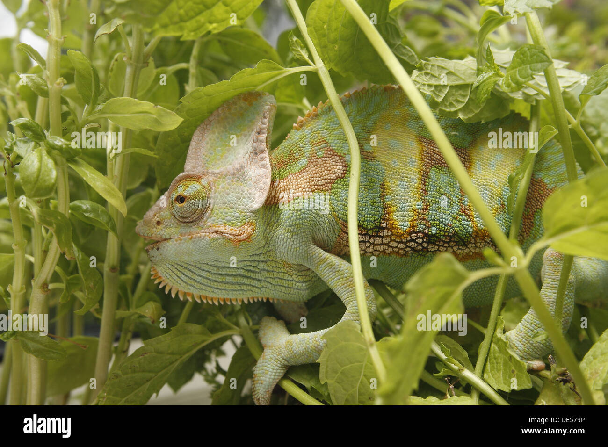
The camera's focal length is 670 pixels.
Prompt: How far back from the lens is the surface at (285, 313) (metres)?
Response: ~0.311 m.

Prompt: What's the z-distance of the plant stem at (115, 241) from the camera (metres)?
Response: ~0.283 m.

Prompt: From this vantage point, how far off is the surface at (271, 180) (metres)?
Response: ~0.278 m.

Prompt: Say how far the plant stem at (115, 241) is from the green leaf at (205, 107). [metres]
Response: ~0.068 m.

